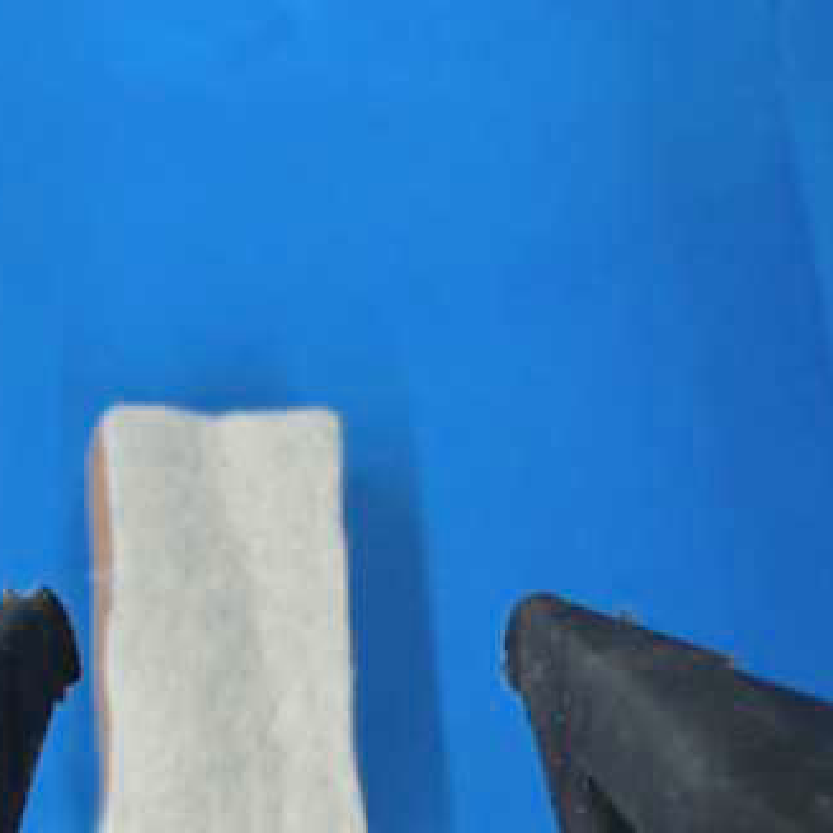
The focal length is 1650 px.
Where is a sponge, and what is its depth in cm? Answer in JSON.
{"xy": [217, 511], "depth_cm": 37.8}
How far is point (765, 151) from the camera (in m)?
0.464
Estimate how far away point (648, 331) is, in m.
0.438
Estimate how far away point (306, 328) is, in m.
0.425
